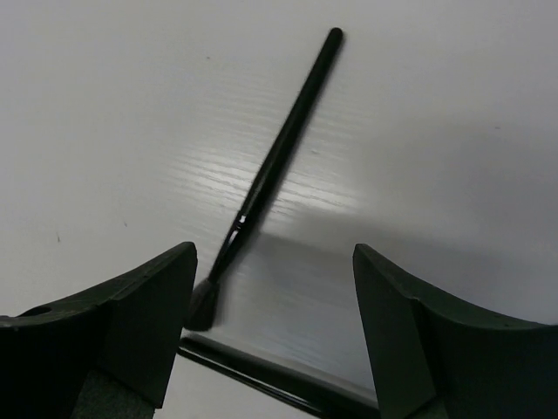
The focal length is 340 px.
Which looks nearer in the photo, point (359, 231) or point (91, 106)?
point (359, 231)

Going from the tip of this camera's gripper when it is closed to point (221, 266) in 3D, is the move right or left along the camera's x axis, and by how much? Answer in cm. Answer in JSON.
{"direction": "left", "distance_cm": 3.0}

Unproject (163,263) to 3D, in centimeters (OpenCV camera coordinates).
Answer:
(-4.2, 1.9, 11.5)

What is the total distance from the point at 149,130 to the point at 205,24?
6.7 centimetres

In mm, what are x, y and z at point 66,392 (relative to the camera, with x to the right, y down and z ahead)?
(-43, 36, 66)

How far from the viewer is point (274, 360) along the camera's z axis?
185 mm

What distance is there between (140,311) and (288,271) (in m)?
0.096

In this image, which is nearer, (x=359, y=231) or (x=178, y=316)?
(x=178, y=316)

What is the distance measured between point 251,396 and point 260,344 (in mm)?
31

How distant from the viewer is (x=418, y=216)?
0.541ft

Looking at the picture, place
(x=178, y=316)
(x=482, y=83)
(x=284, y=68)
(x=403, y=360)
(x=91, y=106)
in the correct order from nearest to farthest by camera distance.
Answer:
(x=403, y=360) < (x=178, y=316) < (x=482, y=83) < (x=284, y=68) < (x=91, y=106)

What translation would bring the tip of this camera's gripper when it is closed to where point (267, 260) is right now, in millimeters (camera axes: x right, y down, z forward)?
(-5, 10, 35)

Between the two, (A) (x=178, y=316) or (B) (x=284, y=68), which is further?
(B) (x=284, y=68)

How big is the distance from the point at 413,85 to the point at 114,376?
0.538 ft

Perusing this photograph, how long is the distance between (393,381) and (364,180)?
0.325ft

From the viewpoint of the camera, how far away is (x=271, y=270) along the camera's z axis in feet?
0.602

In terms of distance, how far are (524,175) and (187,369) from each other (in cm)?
20.3

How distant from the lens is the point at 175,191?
0.641 feet

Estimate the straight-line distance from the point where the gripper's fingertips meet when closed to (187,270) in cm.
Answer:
3.6

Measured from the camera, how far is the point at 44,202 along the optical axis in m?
0.218

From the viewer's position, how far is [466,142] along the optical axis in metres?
0.159

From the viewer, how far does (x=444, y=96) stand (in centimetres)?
16.0

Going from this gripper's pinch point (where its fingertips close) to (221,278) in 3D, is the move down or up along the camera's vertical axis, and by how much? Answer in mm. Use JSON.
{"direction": "down", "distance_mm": 21}

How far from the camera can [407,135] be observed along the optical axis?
0.165 m

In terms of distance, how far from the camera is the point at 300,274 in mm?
180

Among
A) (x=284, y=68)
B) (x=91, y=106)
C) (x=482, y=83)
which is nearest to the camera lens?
(x=482, y=83)

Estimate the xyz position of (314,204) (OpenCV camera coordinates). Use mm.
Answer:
(14, -1, 177)
